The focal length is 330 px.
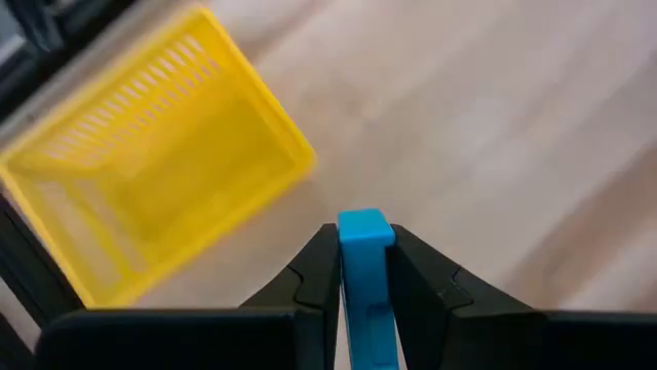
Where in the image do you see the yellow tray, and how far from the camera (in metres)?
[154, 163], 0.237 metres

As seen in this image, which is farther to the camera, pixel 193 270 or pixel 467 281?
pixel 193 270

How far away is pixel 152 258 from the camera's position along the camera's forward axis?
0.765ft

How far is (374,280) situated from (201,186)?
182 mm

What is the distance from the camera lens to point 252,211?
0.602ft

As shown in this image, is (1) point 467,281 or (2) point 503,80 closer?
(1) point 467,281

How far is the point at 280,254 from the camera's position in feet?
0.755

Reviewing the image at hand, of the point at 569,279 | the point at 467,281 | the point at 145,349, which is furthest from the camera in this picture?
the point at 569,279

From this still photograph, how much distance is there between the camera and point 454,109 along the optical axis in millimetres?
231

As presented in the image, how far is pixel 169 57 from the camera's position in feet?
0.643

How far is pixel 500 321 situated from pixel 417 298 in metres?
0.029

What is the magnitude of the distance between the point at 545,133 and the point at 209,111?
235 millimetres

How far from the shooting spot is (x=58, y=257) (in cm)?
18.6

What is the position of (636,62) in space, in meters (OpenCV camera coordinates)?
(0.211, -0.087, 0.228)

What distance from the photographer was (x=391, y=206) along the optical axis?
22.9 centimetres

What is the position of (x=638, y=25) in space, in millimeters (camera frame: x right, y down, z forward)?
(213, -113, 229)

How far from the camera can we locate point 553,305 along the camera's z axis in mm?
221

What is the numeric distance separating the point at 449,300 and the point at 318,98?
7.69 inches
